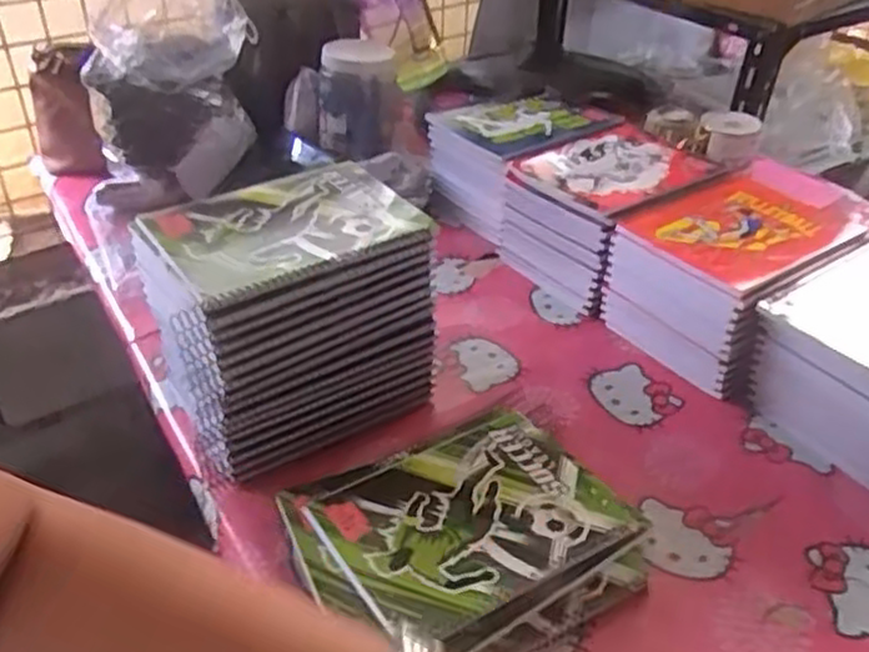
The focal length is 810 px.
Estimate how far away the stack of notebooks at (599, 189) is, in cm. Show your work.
Opposite edges: (648, 133), (521, 274)
Physical size ~ 21.5 cm
Size in pixels = sqrt((648 - 521)**2 + (274 - 133)**2) = 190 px
Depth = focal length * physical size / size in pixels = 810 * 21.5 / 190 = 91.7 cm
